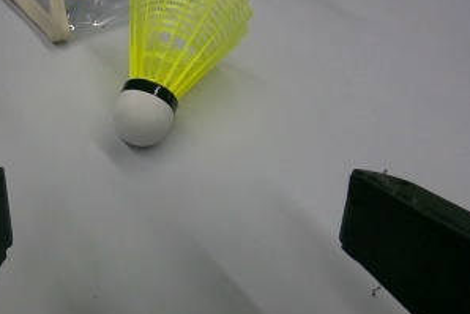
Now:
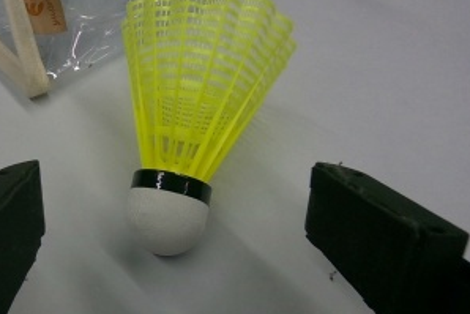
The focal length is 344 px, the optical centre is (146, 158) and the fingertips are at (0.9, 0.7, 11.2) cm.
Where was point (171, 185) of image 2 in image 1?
[147, 88]
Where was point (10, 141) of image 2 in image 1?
[34, 69]
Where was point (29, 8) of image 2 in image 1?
out of view
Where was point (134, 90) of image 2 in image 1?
[131, 29]
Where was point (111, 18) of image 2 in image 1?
out of view
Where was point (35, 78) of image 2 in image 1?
[60, 25]
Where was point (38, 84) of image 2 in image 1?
[61, 31]
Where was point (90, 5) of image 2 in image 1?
out of view
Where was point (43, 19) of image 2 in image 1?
out of view
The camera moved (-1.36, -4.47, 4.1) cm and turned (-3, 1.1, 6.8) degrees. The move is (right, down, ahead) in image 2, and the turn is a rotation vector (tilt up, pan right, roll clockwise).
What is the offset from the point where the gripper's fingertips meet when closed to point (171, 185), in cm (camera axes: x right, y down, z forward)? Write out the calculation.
Same point in image 1: (147, 88)
Lens distortion: small
Without the rotation = (147, 88) rotated by (3, -1.1, -6.8) degrees = (131, 70)
Disparity in y = 70 − 185 = -115 px
Pixels from centre = 70 − 158 = -88 px
Depth = (focal length × move down − pixels from centre × move ahead) / disparity = (344 × (-4.47) − (-88) × 4.1) / (-115) = (-1537.68 − (-360.8)) / (-115) = -1176.88 / (-115) = 10.2 cm
Right of the camera = (x − centre x) × depth / focal length = (171 − 146) × 10.2 / 344 = 0.7 cm
Down from the camera = (y − centre y) × depth / focal length = (185 − 158) × 10.2 / 344 = 0.8 cm
Offset = (right, down, depth) − fingertips = (0.7, 0.8, 10.2) − (0.9, 0.7, 11.2) = (-0.2, 0.1, -1.0) cm
Between the fingers? yes
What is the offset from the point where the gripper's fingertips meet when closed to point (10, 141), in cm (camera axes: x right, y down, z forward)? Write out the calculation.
Same point in image 1: (34, 69)
Lens distortion: small
Without the rotation = (34, 69) rotated by (3, -1.1, -6.8) degrees = (14, 64)
Disparity in y = 64 − 141 = -77 px
Pixels from centre = 64 − 158 = -94 px
Depth = (focal length × move down − pixels from centre × move ahead) / disparity = (344 × (-4.47) − (-94) × 4.1) / (-77) = (-1537.68 − (-385.4)) / (-77) = -1152.28 / (-77) = 15.0 cm
Right of the camera = (x − centre x) × depth / focal length = (10 − 146) × 15.0 / 344 = -5.9 cm
Down from the camera = (y − centre y) × depth / focal length = (141 − 158) × 15.0 / 344 = -0.7 cm
Offset = (right, down, depth) − fingertips = (-5.9, -0.7, 15.0) − (0.9, 0.7, 11.2) = (-6.8, -1.4, 3.8) cm
Between the fingers? no
